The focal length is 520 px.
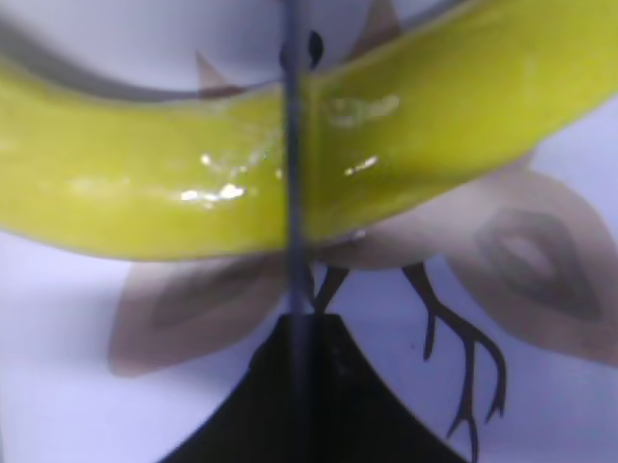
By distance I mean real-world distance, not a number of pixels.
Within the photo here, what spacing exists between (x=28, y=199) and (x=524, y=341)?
12.5 cm

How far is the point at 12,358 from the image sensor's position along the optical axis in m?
0.138

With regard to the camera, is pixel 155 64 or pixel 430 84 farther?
pixel 155 64

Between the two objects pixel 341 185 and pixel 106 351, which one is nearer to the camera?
pixel 341 185

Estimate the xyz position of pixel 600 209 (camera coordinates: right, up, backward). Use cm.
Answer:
(7.5, 0.6, -13.5)

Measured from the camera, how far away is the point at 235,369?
0.140 metres

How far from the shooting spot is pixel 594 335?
0.463 feet

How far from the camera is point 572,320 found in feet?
0.459

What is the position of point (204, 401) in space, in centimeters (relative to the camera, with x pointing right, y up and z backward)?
(-2.8, -4.6, -14.2)

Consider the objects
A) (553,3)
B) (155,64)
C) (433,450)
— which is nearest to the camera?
(433,450)

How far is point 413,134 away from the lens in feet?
0.338

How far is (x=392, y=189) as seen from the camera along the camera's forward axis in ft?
0.352

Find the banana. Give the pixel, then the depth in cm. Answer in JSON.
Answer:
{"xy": [119, 170], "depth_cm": 10.2}

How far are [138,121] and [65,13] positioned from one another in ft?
0.138

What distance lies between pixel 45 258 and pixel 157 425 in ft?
0.177

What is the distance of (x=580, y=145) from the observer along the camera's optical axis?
132mm

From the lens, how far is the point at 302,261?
0.134 metres
